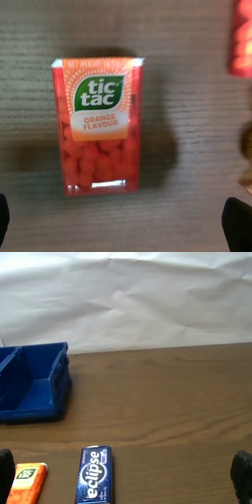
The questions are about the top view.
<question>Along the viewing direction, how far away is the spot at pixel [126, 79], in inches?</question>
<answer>3.7</answer>
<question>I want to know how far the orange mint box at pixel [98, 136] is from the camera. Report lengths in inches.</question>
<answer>3.9</answer>
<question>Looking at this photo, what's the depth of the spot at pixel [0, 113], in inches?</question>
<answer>4.0</answer>
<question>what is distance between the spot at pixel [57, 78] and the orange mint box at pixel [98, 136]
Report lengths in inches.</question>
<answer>1.2</answer>
